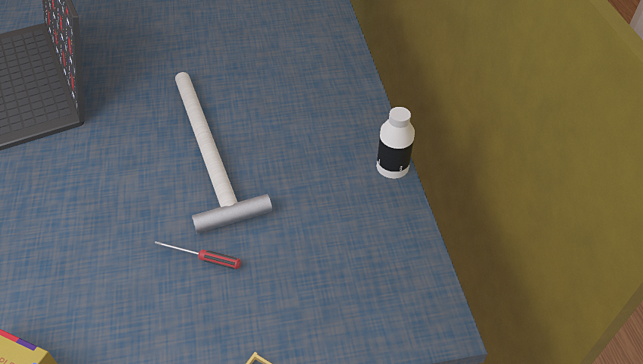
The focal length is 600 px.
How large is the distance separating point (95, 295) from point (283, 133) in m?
0.381

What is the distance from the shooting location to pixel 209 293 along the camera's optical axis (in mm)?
787

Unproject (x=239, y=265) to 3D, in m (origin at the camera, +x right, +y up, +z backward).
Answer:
(-0.109, -0.112, -0.808)

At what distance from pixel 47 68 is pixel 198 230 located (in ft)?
1.552

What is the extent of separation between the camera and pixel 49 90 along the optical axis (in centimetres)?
103.0

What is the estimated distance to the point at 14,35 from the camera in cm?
113.3

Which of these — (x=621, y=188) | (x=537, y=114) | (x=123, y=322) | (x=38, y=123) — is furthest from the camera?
(x=38, y=123)

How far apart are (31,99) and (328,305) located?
2.045 feet

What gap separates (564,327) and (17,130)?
87.4 cm

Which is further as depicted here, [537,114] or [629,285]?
[537,114]

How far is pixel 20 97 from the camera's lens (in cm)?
101.6

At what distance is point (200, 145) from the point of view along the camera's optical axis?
3.072 ft

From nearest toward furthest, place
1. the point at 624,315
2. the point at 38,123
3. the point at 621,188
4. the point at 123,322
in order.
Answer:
the point at 621,188
the point at 624,315
the point at 123,322
the point at 38,123

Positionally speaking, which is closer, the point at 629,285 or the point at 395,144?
the point at 629,285

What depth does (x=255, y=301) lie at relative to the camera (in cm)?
77.9

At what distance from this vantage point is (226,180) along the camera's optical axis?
2.899ft

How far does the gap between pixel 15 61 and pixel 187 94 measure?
33.9 centimetres

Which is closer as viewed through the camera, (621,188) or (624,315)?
(621,188)

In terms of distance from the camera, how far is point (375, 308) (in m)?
0.774

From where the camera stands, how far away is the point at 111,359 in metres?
0.726

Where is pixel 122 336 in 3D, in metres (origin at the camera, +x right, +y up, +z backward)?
(-0.246, -0.190, -0.746)

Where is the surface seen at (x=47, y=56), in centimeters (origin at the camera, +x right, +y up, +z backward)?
(-49.4, 22.6, -109.0)

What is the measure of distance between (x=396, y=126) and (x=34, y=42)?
28.09 inches
